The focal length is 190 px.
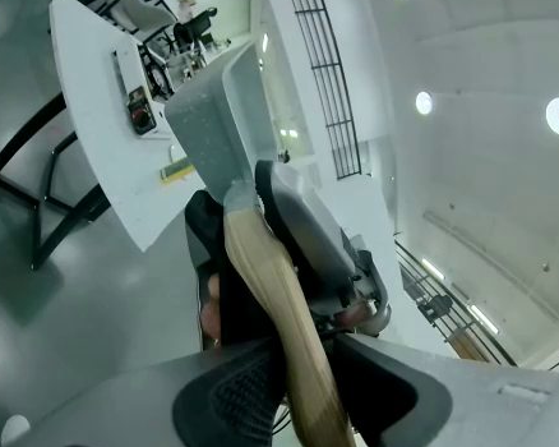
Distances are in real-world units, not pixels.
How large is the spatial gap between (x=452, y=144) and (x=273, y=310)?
523.7 centimetres

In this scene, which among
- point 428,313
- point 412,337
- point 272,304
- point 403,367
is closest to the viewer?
point 403,367

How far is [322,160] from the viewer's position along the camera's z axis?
15.883 feet

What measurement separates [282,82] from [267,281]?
5211mm

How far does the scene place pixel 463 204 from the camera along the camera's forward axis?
332.4 centimetres

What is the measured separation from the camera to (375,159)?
16.473ft

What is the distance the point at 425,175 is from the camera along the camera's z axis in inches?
162.63

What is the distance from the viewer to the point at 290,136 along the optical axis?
4.695 metres

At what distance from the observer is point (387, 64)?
12.367 ft

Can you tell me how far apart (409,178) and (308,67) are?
392.0cm

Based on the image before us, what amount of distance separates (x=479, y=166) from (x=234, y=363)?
5.093 m

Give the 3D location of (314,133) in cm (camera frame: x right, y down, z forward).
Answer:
(81.1, -222.7, 448.7)

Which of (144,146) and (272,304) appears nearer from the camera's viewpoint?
(272,304)

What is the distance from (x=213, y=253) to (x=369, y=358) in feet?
0.311

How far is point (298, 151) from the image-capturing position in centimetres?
484.7

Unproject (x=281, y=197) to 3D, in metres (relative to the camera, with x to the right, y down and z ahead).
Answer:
(0.001, -0.013, 0.096)

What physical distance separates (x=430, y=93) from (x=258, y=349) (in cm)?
546.3

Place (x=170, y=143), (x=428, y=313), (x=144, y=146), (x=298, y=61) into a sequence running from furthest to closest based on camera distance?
(x=298, y=61) > (x=428, y=313) > (x=170, y=143) > (x=144, y=146)

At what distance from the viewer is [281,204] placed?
0.318ft

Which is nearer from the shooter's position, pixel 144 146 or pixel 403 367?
pixel 403 367

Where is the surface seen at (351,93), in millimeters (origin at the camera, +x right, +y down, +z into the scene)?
(1676, -3265, 4118)

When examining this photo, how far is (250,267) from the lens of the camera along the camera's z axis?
0.314 feet

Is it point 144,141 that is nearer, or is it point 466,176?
point 144,141
